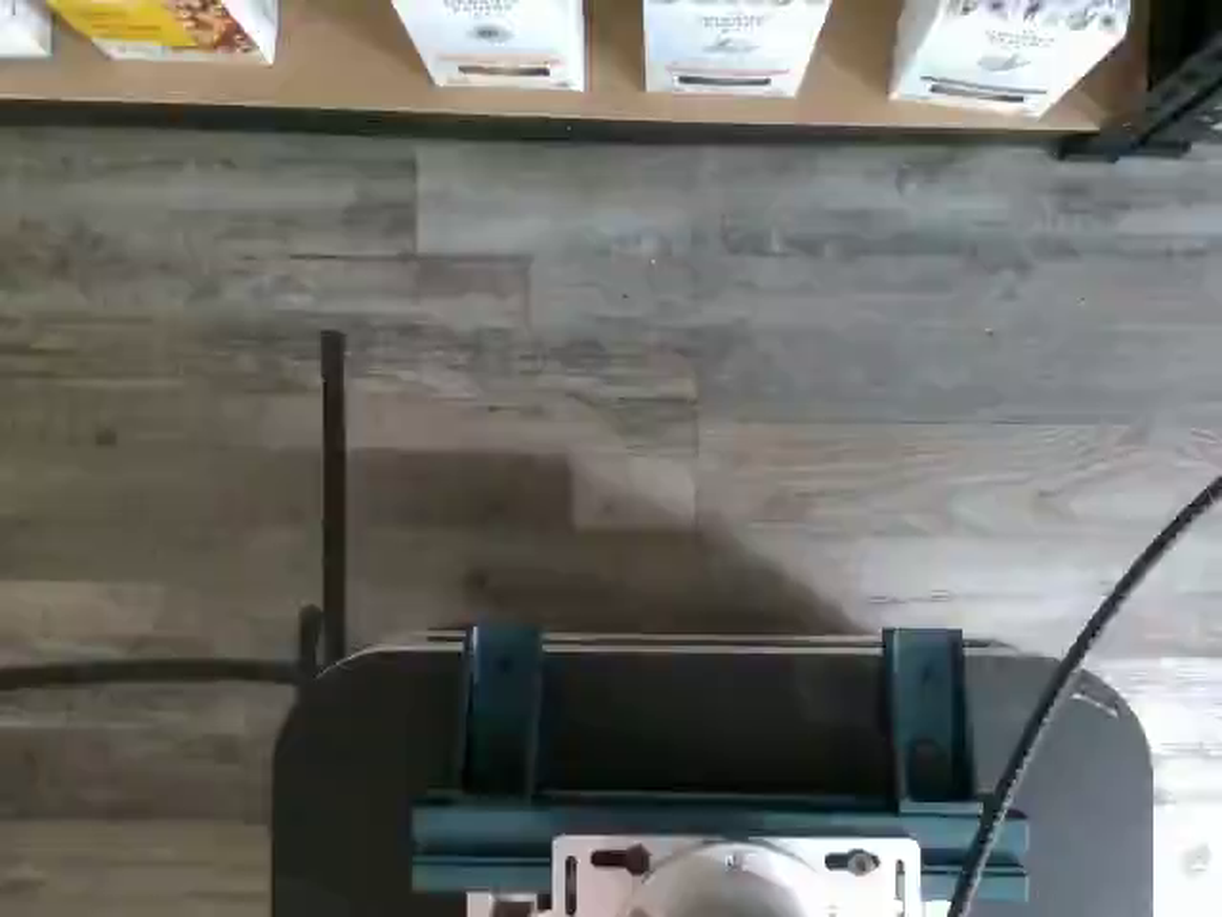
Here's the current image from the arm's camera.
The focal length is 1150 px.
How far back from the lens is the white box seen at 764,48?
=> Around 87.6cm
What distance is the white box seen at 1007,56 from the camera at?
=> Around 86.5cm
